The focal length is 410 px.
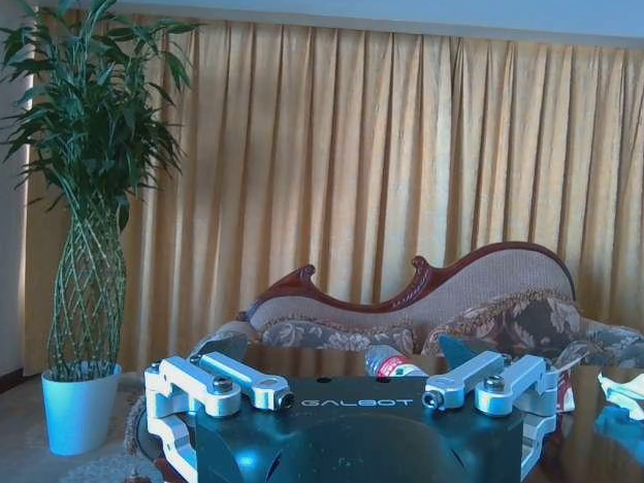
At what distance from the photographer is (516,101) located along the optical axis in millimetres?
2622

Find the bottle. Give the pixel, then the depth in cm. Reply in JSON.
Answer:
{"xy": [394, 363], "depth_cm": 63.3}

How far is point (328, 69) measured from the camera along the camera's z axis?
258.1 centimetres

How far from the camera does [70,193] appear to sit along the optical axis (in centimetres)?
185.7

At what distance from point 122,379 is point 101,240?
1104 millimetres

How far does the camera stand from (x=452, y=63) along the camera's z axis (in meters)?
2.587

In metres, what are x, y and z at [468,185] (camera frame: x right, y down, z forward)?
(0.937, -0.361, 2.608)

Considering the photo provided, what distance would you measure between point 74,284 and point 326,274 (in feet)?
4.565

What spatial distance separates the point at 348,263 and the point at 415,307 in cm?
65.0

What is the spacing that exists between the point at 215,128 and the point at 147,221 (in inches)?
28.76

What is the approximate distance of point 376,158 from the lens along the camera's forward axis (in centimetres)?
258.1

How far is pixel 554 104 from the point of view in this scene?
2618mm

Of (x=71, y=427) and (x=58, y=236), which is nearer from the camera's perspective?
(x=71, y=427)

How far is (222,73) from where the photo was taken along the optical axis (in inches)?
101.44

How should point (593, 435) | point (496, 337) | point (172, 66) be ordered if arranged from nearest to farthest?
point (593, 435), point (496, 337), point (172, 66)

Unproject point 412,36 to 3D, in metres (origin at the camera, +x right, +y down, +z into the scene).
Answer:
(0.570, -1.294, 2.572)

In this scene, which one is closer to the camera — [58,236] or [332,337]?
[332,337]

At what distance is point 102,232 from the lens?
190.7 centimetres
